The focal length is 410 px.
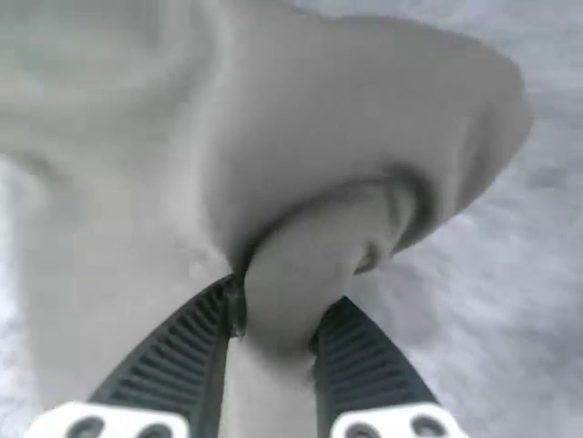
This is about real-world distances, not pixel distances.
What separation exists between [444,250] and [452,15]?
8.5 centimetres

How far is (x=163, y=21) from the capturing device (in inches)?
5.24

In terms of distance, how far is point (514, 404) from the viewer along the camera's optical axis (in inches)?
7.70

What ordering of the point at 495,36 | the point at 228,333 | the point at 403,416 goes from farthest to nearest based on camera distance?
the point at 495,36 > the point at 228,333 > the point at 403,416

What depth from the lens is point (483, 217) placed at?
6.26 inches

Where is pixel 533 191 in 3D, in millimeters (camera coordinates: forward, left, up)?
(154, -87, 10)

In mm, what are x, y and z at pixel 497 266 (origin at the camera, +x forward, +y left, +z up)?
(167, -80, -19)

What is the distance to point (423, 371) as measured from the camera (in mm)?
190

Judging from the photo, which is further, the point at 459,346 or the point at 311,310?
the point at 459,346

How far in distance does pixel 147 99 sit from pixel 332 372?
114mm

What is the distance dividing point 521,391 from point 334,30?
0.586 feet

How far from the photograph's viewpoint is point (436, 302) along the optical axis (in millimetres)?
175

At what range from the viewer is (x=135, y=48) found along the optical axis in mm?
139

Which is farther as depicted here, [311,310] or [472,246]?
[472,246]

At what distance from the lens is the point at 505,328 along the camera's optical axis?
0.179 metres

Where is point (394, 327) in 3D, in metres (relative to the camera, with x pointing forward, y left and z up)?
(0.181, -0.041, -0.047)

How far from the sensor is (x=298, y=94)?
5.37 inches

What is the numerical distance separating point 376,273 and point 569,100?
3.62 inches

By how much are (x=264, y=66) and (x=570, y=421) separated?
8.49 inches

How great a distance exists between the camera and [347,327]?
0.105 m

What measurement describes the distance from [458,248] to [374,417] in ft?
0.346

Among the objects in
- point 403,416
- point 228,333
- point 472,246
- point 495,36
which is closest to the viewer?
point 403,416

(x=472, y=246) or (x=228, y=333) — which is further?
(x=472, y=246)
